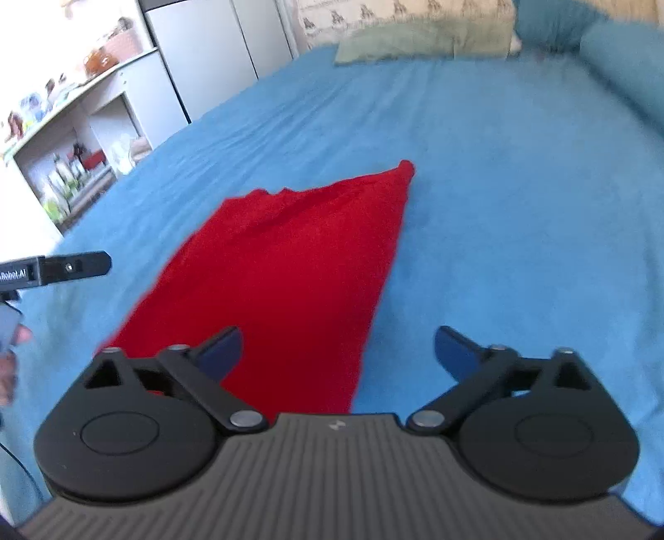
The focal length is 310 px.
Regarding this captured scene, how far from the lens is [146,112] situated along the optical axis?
0.738 m

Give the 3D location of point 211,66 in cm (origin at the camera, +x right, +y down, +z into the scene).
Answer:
(-49.2, -77.4, 94.0)

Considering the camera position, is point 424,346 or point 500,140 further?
point 500,140

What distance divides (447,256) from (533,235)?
0.319 feet

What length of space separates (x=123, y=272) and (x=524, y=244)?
51.2 cm

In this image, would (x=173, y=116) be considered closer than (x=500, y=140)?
No

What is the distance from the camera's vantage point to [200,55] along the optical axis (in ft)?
2.877

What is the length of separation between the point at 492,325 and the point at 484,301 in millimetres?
24

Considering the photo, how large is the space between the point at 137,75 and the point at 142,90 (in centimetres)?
5.8

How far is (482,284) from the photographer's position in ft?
0.777

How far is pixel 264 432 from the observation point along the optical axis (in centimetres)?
5.6

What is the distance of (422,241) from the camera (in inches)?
11.36

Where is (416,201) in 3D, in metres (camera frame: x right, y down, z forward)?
(0.089, -0.074, 0.340)

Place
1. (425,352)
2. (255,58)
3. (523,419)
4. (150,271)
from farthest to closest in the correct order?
(255,58)
(150,271)
(425,352)
(523,419)

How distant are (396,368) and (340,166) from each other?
1.063 feet

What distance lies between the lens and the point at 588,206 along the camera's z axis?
0.265 meters

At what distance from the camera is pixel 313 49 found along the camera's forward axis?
1.221 meters

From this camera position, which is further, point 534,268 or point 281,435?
point 534,268

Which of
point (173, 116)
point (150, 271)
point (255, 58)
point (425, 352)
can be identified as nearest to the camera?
point (425, 352)

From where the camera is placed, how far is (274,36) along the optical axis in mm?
1234

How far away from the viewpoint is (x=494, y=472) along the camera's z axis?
0.135 ft

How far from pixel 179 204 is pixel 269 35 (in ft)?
4.126

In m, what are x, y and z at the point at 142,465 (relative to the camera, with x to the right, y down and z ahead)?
(-0.036, 0.037, 0.039)
